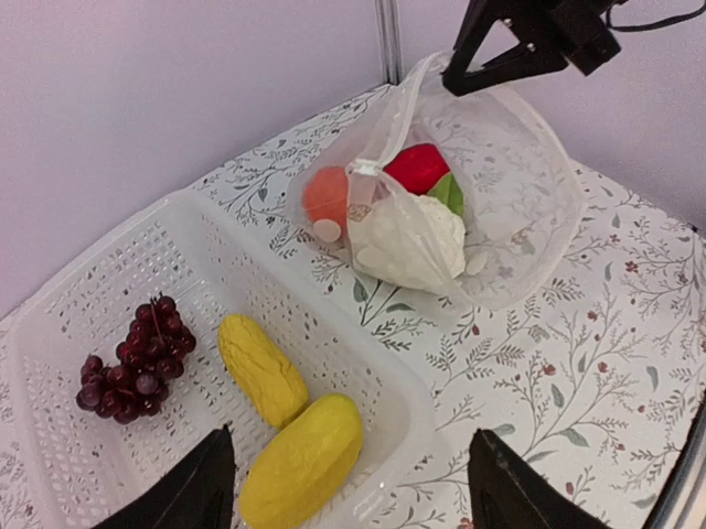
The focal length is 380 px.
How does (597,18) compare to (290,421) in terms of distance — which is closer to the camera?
(597,18)

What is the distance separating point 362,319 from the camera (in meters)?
0.36

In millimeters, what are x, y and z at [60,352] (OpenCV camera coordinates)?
(-307, 98, 309)

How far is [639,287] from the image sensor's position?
331 millimetres

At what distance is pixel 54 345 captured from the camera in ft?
1.00

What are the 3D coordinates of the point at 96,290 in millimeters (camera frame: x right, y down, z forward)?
(-264, 32, 331)

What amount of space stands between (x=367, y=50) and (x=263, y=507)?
0.76 metres

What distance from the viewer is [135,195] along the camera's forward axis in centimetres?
52.1

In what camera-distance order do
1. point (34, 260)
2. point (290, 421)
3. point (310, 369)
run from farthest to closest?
point (34, 260) → point (310, 369) → point (290, 421)

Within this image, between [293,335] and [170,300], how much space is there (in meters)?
0.14

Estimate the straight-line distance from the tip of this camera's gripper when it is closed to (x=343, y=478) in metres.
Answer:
0.18

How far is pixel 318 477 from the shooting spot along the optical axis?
21.7cm

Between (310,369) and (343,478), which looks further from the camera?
(310,369)

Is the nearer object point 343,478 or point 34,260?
point 343,478

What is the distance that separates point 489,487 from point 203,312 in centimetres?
36.6

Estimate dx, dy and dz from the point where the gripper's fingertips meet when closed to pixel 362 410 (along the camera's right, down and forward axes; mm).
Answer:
(9, 58, 166)

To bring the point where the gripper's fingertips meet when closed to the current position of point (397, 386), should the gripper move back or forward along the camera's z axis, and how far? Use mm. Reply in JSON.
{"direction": "forward", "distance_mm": 113}

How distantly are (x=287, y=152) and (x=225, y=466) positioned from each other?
54.5cm

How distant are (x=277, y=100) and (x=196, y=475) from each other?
0.64 m

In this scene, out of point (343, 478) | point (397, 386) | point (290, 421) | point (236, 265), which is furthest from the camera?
point (236, 265)

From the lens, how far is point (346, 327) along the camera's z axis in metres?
0.23

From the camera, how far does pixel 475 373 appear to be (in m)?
0.31

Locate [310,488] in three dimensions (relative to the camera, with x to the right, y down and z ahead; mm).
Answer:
(-26, 149, 213)

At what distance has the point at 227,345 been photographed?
300 millimetres

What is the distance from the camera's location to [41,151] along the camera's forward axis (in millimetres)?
382

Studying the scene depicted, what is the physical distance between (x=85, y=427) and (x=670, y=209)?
2.679 ft

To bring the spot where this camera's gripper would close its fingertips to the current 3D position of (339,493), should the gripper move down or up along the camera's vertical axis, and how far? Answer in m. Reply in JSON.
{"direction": "down", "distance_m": 0.118}
